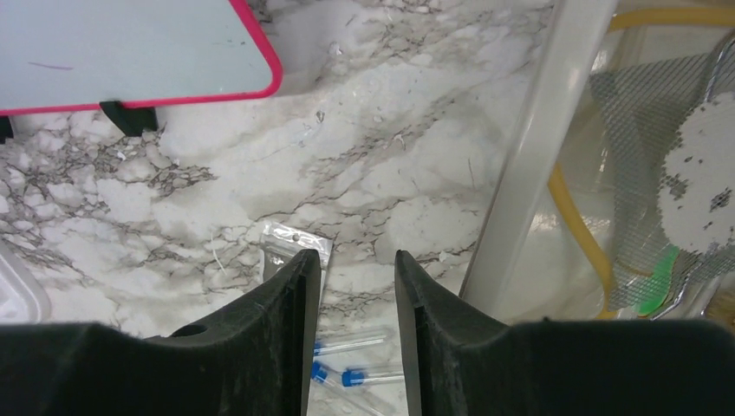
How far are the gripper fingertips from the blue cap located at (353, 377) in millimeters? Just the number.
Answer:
215
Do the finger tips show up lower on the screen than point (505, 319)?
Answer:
no
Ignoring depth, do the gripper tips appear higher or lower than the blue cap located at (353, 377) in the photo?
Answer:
higher
